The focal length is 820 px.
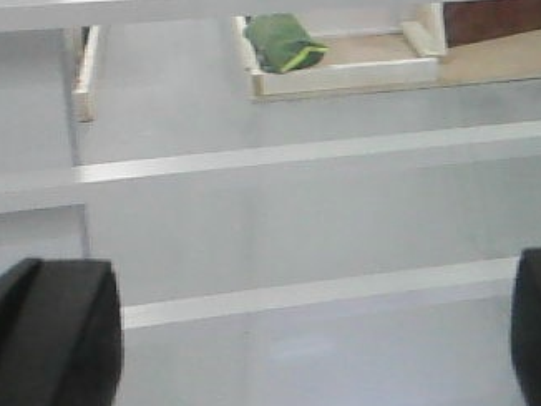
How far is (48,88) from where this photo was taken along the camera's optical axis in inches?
13.09

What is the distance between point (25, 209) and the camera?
0.357 meters

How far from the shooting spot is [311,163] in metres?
0.344

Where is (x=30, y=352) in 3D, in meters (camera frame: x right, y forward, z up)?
(-0.027, 0.098, -0.017)

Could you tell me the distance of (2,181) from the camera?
0.339 meters

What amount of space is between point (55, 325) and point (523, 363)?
0.197ft

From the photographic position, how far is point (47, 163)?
0.338m

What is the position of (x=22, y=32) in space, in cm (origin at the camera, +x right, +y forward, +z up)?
(-10.3, 34.2, 7.1)

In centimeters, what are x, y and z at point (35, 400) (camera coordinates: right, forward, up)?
(-2.4, 9.1, -2.0)

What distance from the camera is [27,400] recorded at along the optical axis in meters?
0.091

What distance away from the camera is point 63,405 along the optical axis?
3.74 inches

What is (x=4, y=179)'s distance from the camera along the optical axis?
33.8 centimetres

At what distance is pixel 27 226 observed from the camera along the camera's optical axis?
366mm
